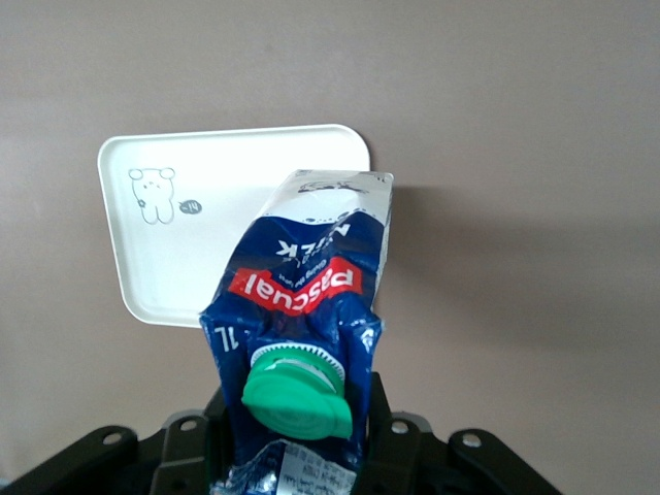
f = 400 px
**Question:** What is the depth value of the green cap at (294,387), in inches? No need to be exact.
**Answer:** 4

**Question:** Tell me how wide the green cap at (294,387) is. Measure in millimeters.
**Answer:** 30

